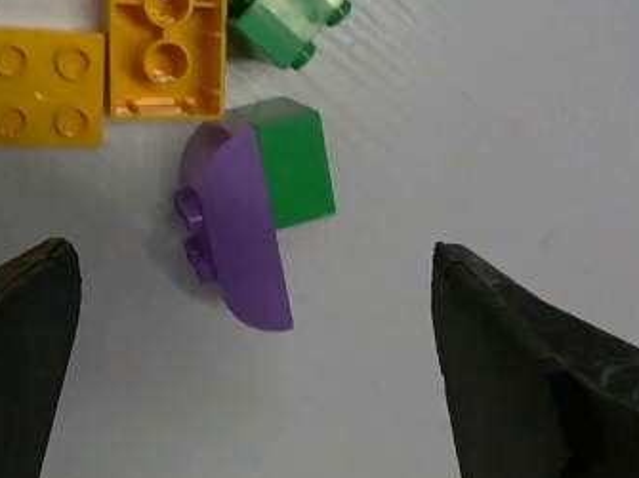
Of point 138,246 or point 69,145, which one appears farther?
point 138,246

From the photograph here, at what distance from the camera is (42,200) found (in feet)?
0.723

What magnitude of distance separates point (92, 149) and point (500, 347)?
15.5 centimetres

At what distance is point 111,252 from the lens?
23.3 centimetres

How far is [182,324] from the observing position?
0.249 meters

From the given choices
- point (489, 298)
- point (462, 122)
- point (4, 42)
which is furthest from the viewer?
point (462, 122)

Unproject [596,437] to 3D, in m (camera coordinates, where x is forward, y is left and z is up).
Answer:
(0.075, -0.026, -0.019)

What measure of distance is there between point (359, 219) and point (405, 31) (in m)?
0.066

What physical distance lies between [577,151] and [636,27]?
51 millimetres

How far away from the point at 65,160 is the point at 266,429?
0.121 meters

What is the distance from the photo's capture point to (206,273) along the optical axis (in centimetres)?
21.7

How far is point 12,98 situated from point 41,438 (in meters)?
0.100

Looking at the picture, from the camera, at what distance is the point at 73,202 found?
0.735 ft

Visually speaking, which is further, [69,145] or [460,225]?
[460,225]

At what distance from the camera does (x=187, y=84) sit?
211 mm

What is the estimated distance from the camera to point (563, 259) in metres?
0.298

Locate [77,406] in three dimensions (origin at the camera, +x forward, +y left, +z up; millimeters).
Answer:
(245, 79, -55)

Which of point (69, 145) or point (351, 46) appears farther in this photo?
point (351, 46)

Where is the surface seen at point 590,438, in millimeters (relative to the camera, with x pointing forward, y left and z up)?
(76, -26, -19)

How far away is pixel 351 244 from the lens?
26.3cm

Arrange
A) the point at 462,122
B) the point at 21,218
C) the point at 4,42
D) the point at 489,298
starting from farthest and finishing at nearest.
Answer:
1. the point at 462,122
2. the point at 21,218
3. the point at 4,42
4. the point at 489,298

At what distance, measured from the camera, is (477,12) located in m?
0.252
